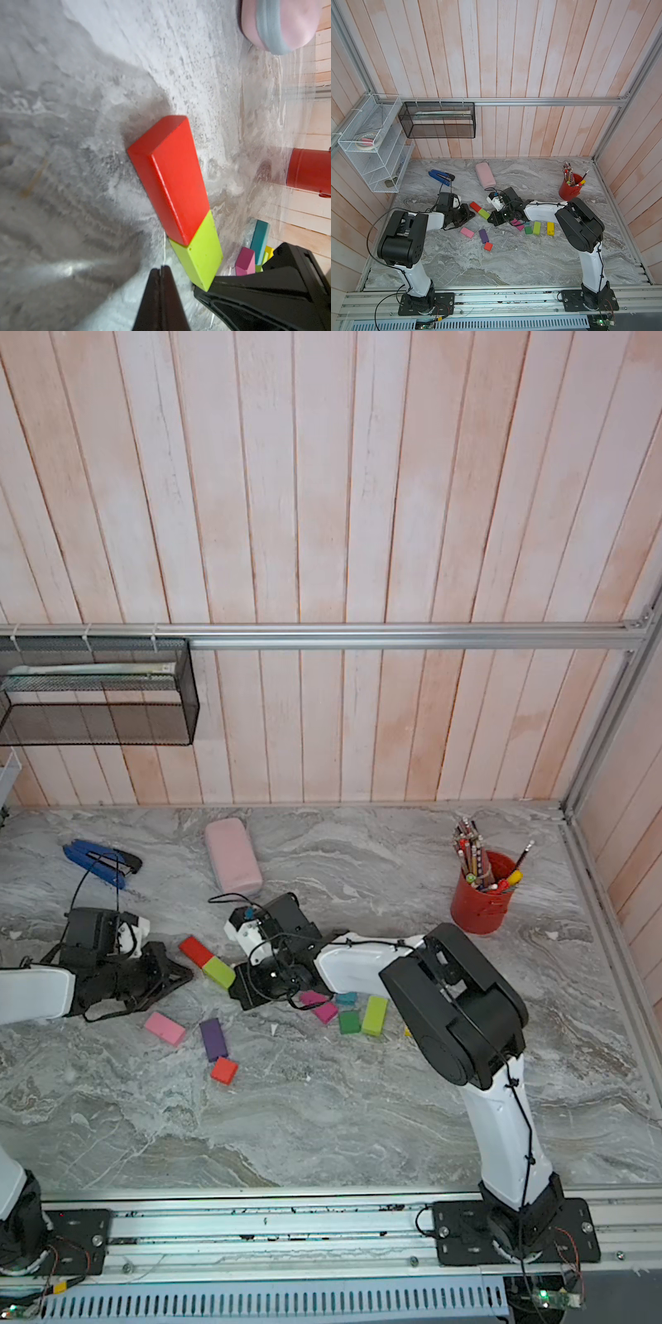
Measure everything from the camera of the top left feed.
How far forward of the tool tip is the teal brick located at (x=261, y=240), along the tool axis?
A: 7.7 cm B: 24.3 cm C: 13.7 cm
C
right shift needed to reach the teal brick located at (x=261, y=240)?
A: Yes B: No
A
